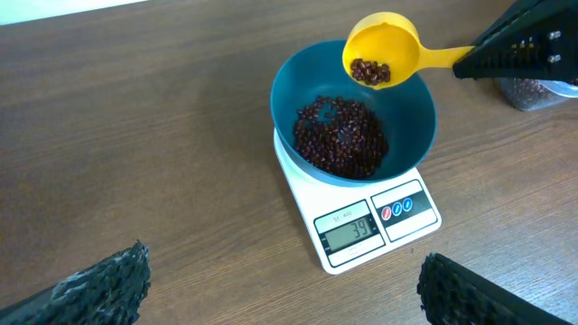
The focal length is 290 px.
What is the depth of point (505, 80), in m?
0.44
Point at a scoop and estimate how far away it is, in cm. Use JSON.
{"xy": [384, 39], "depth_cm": 24.4}
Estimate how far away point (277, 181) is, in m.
0.36
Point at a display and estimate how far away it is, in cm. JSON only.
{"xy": [354, 230], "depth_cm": 32.7}
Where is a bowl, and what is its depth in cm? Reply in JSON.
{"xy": [312, 76], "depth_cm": 35.0}
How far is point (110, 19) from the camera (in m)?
0.45
